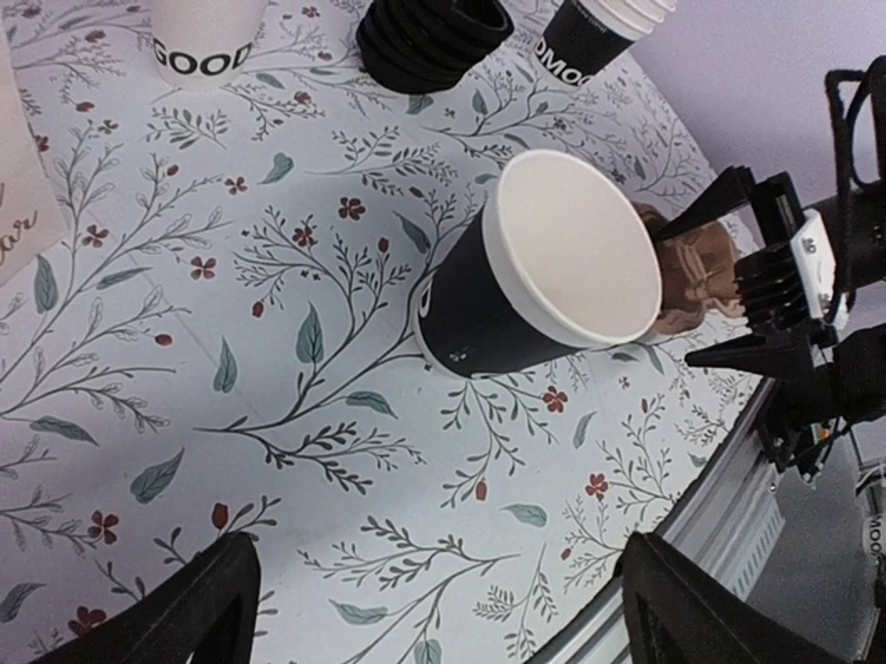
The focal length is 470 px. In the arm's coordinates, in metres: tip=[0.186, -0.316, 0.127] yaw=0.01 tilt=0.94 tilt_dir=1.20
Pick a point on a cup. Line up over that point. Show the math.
Cup: pixel (543, 241)
Going straight down, the gripper lands at: (316, 535)
Gap right in the picture ≈ 0.082 m
Gap up in the picture ≈ 0.137 m
Picture right, in the arm's axes = (cos(yaw), sin(yaw)) = (cos(0.01), sin(0.01)) = (1.000, 0.010)
Picture up, in the arm's axes = (-sin(yaw), cos(yaw)) = (-0.010, 1.000)
Move = gap right × picture right + gap up × picture up = 0.082 × (1.000, 0.010) + 0.137 × (-0.010, 1.000) = (0.081, 0.138) m
Goal = tip + move = (0.186, -0.316) + (0.081, 0.138) = (0.267, -0.178) m
Distance to move = √(0.081² + 0.138²) = 0.160 m
Lined up to begin with (within 0.02 m)? 0.160 ≥ 0.02, so no
